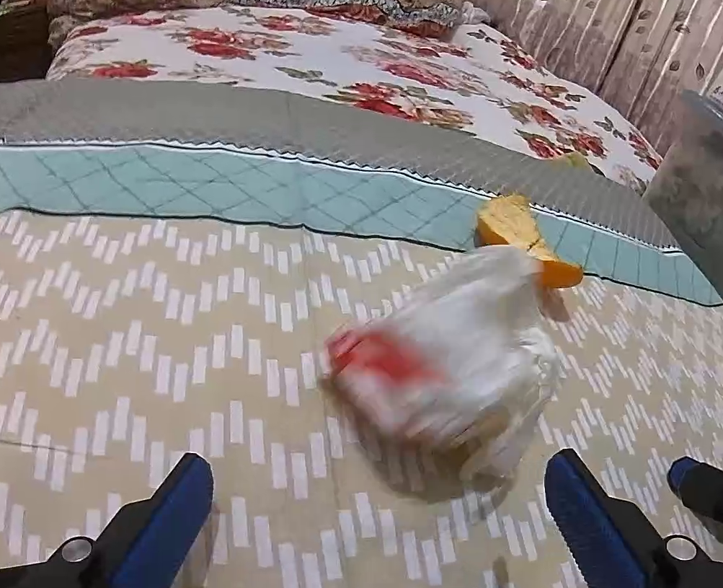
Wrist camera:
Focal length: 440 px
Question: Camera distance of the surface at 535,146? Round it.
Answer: 0.70 m.

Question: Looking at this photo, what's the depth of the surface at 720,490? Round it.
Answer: 0.12 m.

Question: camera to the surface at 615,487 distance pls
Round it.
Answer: 0.17 m.

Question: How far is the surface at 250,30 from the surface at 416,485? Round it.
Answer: 1.02 m.

